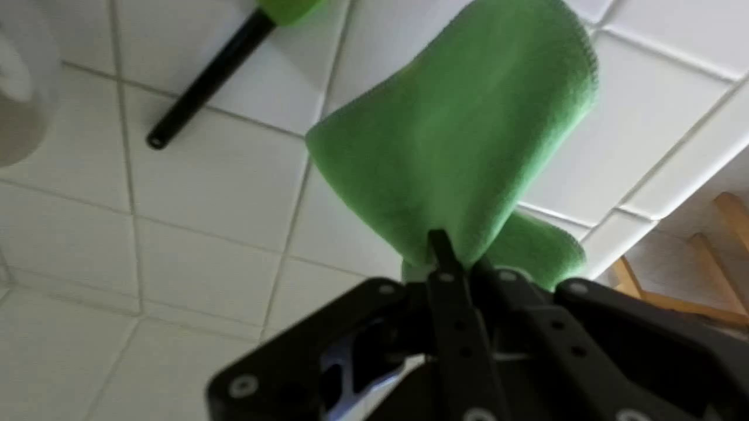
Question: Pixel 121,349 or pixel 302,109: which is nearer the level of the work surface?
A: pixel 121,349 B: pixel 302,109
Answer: B

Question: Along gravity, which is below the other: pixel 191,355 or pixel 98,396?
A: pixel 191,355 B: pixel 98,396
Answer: A

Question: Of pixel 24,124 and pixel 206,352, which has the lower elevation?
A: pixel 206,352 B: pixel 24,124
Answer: A

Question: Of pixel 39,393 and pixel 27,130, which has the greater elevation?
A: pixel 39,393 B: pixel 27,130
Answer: A

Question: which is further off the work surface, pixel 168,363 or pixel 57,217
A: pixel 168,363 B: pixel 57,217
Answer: A

